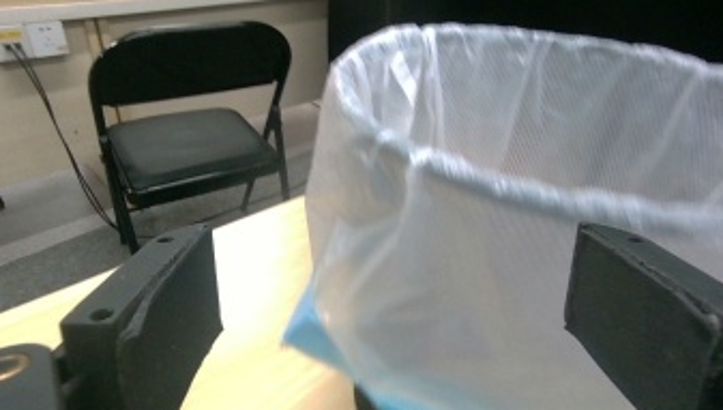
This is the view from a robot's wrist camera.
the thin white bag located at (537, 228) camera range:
155 mm
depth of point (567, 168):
364 mm
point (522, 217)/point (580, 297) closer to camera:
point (580, 297)
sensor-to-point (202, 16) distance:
1519 mm
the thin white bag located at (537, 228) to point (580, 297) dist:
61 mm
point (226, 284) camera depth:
482 mm
